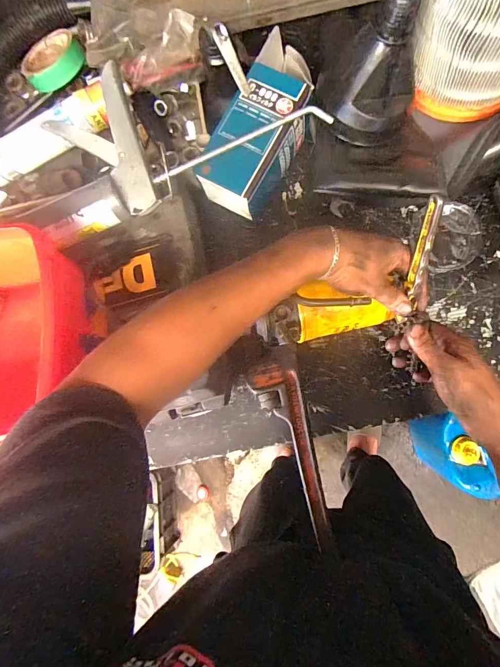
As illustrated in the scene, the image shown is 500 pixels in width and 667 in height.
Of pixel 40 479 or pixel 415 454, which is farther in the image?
pixel 415 454

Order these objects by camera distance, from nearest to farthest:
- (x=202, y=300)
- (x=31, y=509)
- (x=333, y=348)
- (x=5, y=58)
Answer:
(x=31, y=509), (x=202, y=300), (x=333, y=348), (x=5, y=58)

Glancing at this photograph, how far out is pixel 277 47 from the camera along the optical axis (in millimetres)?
454

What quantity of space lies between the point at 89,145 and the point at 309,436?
0.435 metres

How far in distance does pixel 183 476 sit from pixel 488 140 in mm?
1438

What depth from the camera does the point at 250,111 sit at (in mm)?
432

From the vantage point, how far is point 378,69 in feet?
1.237

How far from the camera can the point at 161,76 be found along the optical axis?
454 mm

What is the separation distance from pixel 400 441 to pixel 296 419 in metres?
1.017

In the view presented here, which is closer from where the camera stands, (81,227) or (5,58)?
(81,227)

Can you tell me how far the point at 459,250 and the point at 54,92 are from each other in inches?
24.63

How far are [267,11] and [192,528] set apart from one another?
1.583m

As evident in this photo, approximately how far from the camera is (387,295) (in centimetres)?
34.9

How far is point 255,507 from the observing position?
26.17 inches

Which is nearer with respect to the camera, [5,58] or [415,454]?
[5,58]

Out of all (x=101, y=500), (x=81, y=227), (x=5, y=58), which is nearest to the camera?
(x=101, y=500)

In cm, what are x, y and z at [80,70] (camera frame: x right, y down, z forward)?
(-24.8, -38.7, 51.6)

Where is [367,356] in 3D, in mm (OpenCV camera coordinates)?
(163, 32, 467)

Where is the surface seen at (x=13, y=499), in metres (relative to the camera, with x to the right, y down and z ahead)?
(-0.129, 0.091, 0.201)

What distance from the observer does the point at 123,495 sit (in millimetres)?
247

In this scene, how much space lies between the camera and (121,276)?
43.4 cm

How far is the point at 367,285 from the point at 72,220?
33.2cm

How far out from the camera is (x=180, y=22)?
0.407 m
